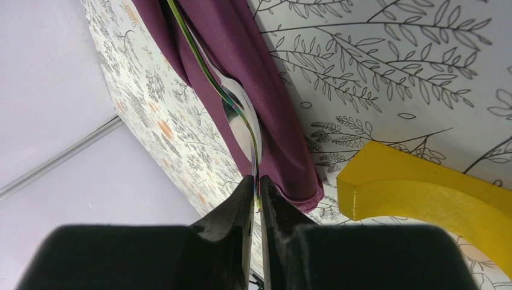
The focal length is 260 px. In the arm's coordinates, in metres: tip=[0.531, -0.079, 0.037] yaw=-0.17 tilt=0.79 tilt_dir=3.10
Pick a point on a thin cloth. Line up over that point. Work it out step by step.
Thin cloth: at (221, 20)
Going straight down, the gripper lands at: (271, 167)
Gap right in the picture ≈ -0.038 m
Gap up in the picture ≈ 0.073 m
Picture right, in the arm's axes = (cos(yaw), sin(yaw)) = (cos(-0.17), sin(-0.17)) = (0.986, -0.169)
Picture up, in the arm's axes = (-sin(yaw), cos(yaw)) = (0.169, 0.986)
Move = gap right * picture right + gap up * picture up = -0.038 * (0.986, -0.169) + 0.073 * (0.169, 0.986) = (-0.025, 0.078) m
Target = tip + move = (0.531, -0.079) + (-0.025, 0.078) = (0.506, -0.001) m
Distance to move = sqrt((-0.025)^2 + 0.078^2) = 0.082 m
Lined up before moving (within 0.02 m)? 0.082 >= 0.02, so no
